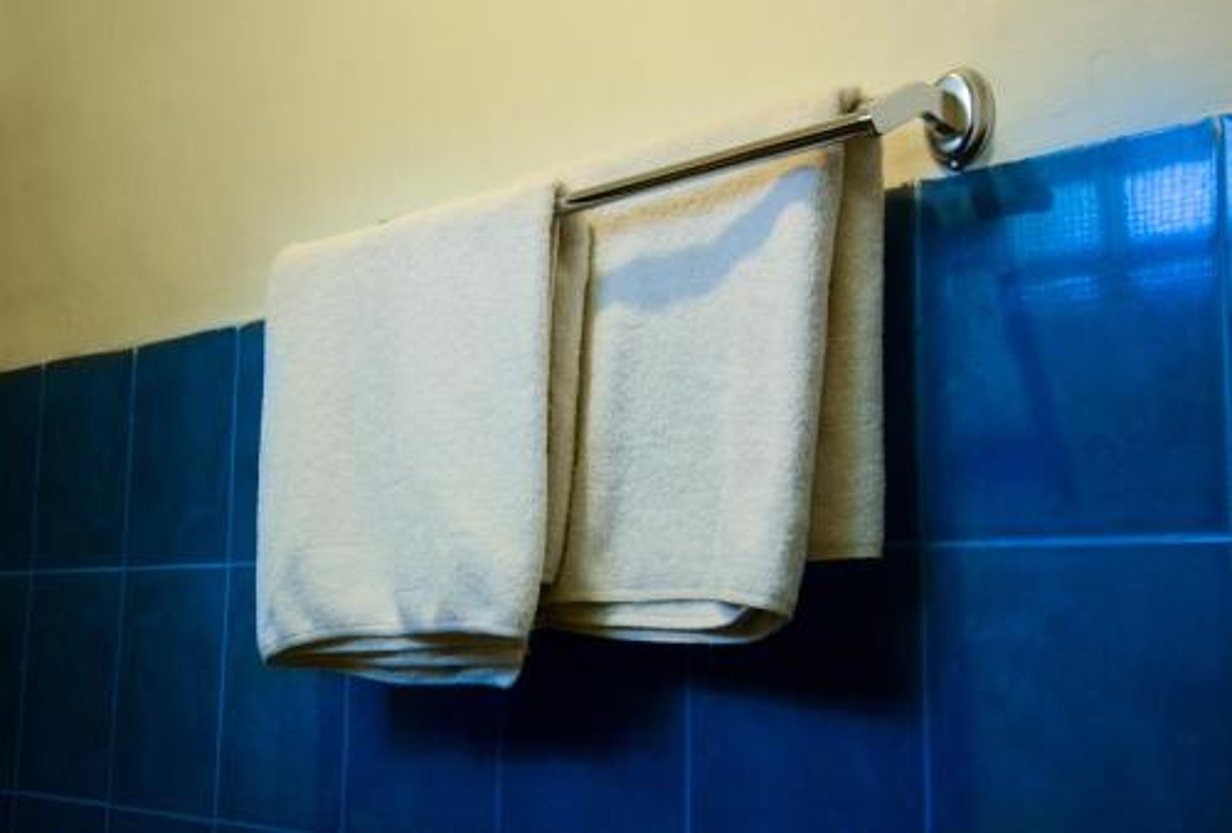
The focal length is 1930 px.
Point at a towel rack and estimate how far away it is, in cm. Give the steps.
Pixel: (932, 104)
Edges: (558, 198), (991, 104)
Apparent size = √((991 − 558)² + (198 − 104)²) = 443 px
Physical size ≈ 26.6 cm
Depth = focal length × physical size ÷ apparent size = 1930 × 26.6 ÷ 443 = 115.9 cm
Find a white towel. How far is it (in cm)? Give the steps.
Pixel: (728, 393)
Edges: (664, 639), (802, 107)
Apparent size = √((802 − 664)² + (639 − 107)²) = 550 px
Physical size ≈ 32.4 cm
Depth = focal length × physical size ÷ apparent size = 1930 × 32.4 ÷ 550 = 113.7 cm
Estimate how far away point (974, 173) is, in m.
1.170
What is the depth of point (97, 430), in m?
1.650
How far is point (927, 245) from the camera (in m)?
1.179
